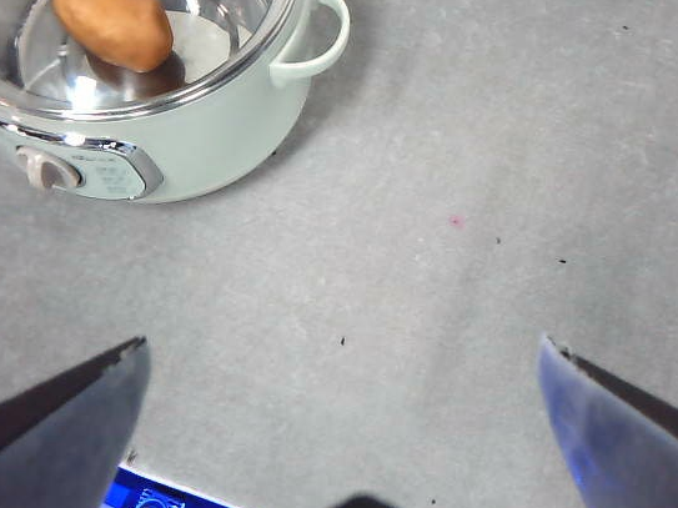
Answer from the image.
| the spot at pixel (x=78, y=25) z-depth (m) | 0.381 |
| distance camera to the potato at (x=110, y=16) (m) | 0.377 |
| further back: the spot at pixel (x=9, y=452) or the pot at (x=197, y=134) | pot at (x=197, y=134) |
| foreground pick, the spot at pixel (x=536, y=38) vs the spot at pixel (x=154, y=73) | spot at pixel (x=154, y=73) |
| farther from viewpoint the spot at pixel (x=185, y=407) vs the spot at pixel (x=436, y=175) | spot at pixel (x=436, y=175) |
| the spot at pixel (x=186, y=23) distance from viewpoint (m) | 0.463 |
| the pot at (x=197, y=134) / the potato at (x=110, y=16) distance (m) | 0.106 |
